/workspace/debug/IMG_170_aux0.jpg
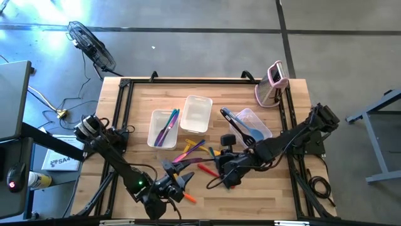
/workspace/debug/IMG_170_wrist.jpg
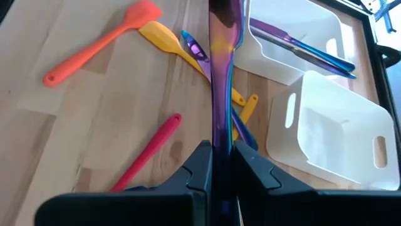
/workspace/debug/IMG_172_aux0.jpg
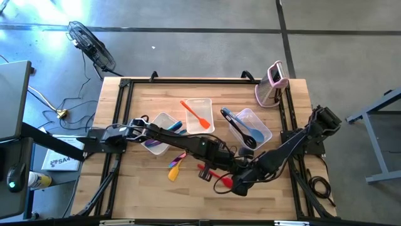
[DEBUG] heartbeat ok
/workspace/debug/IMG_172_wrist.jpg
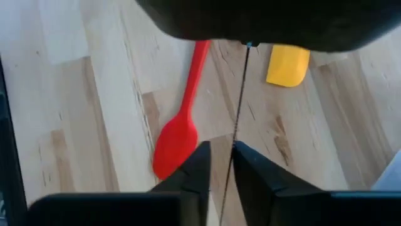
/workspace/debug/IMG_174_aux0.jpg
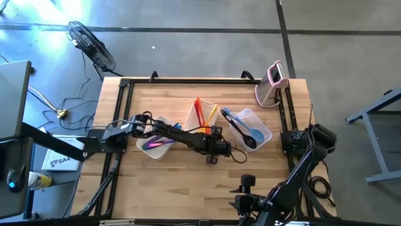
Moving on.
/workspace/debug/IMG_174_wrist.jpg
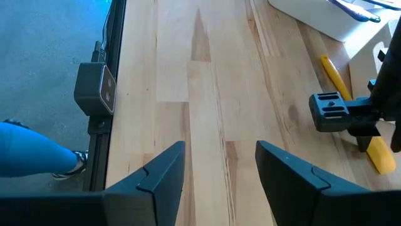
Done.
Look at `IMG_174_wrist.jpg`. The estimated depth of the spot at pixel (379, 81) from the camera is 0.22m.
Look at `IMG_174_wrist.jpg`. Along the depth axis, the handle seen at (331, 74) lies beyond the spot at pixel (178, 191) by 0.26m.
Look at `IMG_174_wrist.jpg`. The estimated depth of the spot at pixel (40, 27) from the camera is 1.23m.
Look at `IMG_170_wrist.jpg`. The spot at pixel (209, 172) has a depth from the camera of 0.08m.
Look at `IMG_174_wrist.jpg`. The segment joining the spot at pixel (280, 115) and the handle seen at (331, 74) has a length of 0.13m.
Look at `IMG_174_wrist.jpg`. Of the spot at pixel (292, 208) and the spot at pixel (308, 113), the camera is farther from the spot at pixel (308, 113).
